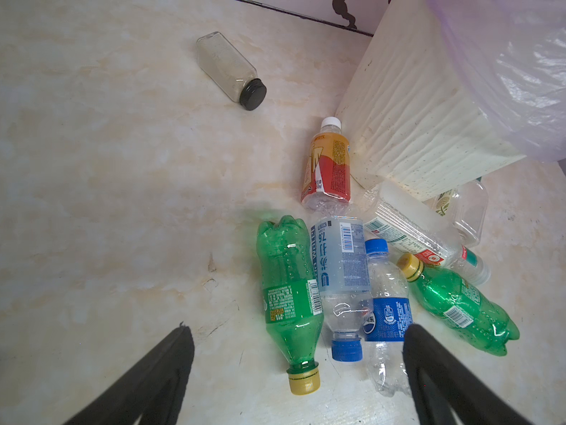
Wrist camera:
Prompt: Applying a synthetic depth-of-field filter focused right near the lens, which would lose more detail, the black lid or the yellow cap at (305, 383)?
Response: The black lid

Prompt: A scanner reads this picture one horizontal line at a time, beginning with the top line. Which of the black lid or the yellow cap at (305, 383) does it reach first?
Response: The black lid

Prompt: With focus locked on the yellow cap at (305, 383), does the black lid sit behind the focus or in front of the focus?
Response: Behind the focus

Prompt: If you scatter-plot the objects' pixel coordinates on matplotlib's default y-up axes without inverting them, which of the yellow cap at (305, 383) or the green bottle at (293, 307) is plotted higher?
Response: The yellow cap

